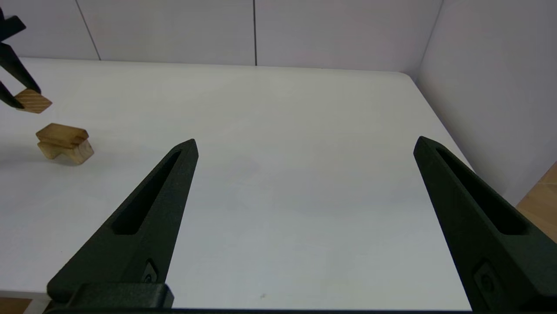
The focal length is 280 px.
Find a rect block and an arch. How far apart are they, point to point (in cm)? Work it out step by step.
Rect block: pixel (61, 132), depth: about 35.4 cm
Arch: pixel (65, 150), depth: about 35.6 cm
Difference across the image: about 2.3 cm
Depth difference = 35.6 - 35.4 = 0.2 cm
Straight-line distance = sqrt(difference across the image^2 + depth difference^2) = sqrt(2.3^2 + 0.2^2) = 2.3 cm
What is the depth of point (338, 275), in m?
0.26
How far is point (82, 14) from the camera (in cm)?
60.1
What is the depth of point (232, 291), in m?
0.25
